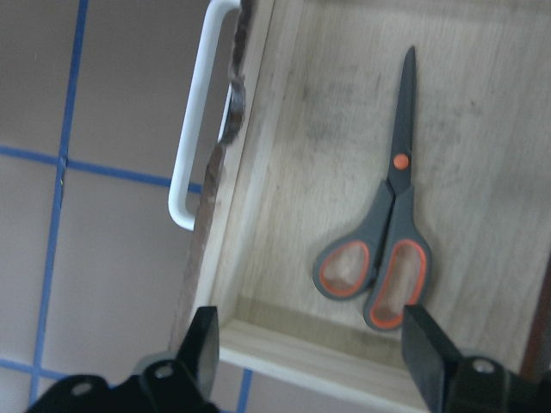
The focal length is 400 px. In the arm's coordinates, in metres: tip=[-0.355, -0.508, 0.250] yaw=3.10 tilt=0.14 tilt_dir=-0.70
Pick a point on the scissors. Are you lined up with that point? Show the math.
Scissors: pixel (385, 253)
Going straight down, the gripper lands at: (314, 286)
Offset right in the image ~ 0.047 m
Offset up in the image ~ 0.024 m
Image right, in the arm's axes = (cos(yaw), sin(yaw)) = (cos(3.10), sin(3.10)) = (-0.999, 0.042)
Image up, in the arm's axes = (-sin(yaw), cos(yaw)) = (-0.042, -0.999)
Move = offset right * image right + offset up * image up = 0.047 * (-0.999, 0.042) + 0.024 * (-0.042, -0.999) = (-0.048, -0.022) m
New position = tip + move = (-0.355, -0.508) + (-0.048, -0.022) = (-0.403, -0.530) m
Length of the move = sqrt((-0.048)**2 + (-0.022)**2) = 0.053 m
Lined up (within 0.02 m)? 0.053 >= 0.02, so no
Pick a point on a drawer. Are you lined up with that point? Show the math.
Drawer: pixel (291, 187)
Going straight down, the gripper lands at: (314, 286)
Offset right in the image ~ -0.017 m
Offset up in the image ~ 0.069 m
Image right, in the arm's axes = (cos(yaw), sin(yaw)) = (cos(3.10), sin(3.10)) = (-0.999, 0.042)
Image up, in the arm's axes = (-sin(yaw), cos(yaw)) = (-0.042, -0.999)
Move = offset right * image right + offset up * image up = -0.017 * (-0.999, 0.042) + 0.069 * (-0.042, -0.999) = (0.014, -0.070) m
New position = tip + move = (-0.355, -0.508) + (0.014, -0.070) = (-0.341, -0.578) m
Length of the move = sqrt(0.014**2 + (-0.070)**2) = 0.071 m
Lined up (within 0.02 m)? 0.071 >= 0.02, so no
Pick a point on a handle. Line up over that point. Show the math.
Handle: pixel (405, 273)
Going straight down, the gripper lands at: (314, 286)
Offset right in the image ~ 0.062 m
Offset up in the image ~ 0.010 m
Image right, in the arm's axes = (cos(yaw), sin(yaw)) = (cos(3.10), sin(3.10)) = (-0.999, 0.042)
Image up, in the arm's axes = (-sin(yaw), cos(yaw)) = (-0.042, -0.999)
Move = offset right * image right + offset up * image up = 0.062 * (-0.999, 0.042) + 0.010 * (-0.042, -0.999) = (-0.062, -0.007) m
New position = tip + move = (-0.355, -0.508) + (-0.062, -0.007) = (-0.417, -0.515) m
Length of the move = sqrt((-0.062)**2 + (-0.007)**2) = 0.062 m
Lined up before moving (within 0.02 m)? 0.062 >= 0.02, so no
